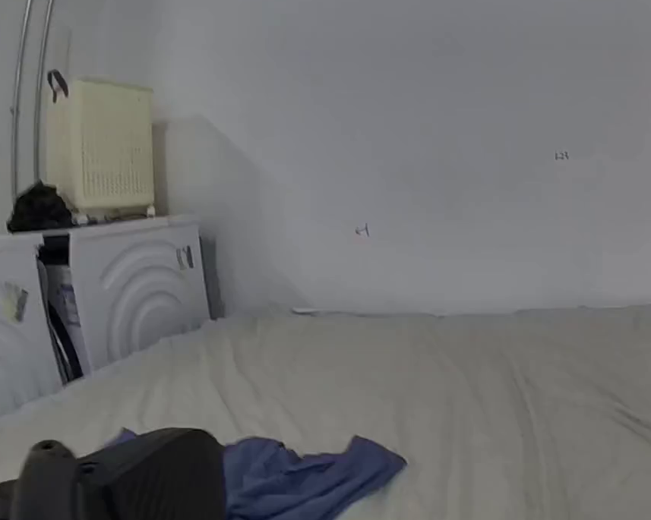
[request] how far apart the surface at (x=623, y=120) and the surface at (x=496, y=29)
[reply] about 1.6 feet
[request] From where the camera stands, is the surface at (x=238, y=191) or the surface at (x=406, y=138) closer?
[reply] the surface at (x=406, y=138)
[request] How far is the surface at (x=496, y=29) from me, looking through this camera?
[reply] about 3.7 feet
[request] What's the z-distance of the surface at (x=623, y=120) from the camera?
[reply] about 3.3 feet
[request] How far apart, point to point, are the surface at (x=159, y=281) and the surface at (x=127, y=272)?
[reply] about 0.4 feet
[request] Looking at this photo, would you say the surface at (x=523, y=8) is nearer to the camera than the surface at (x=159, y=281)? Write 1 for yes and 0 for no.
[reply] 1
[request] What's the z-distance of the surface at (x=127, y=272) from the camera?
[reply] about 4.1 feet
[request] What's the straight distance from the surface at (x=238, y=191) over to the surface at (x=523, y=8)?
[reply] about 3.9 feet
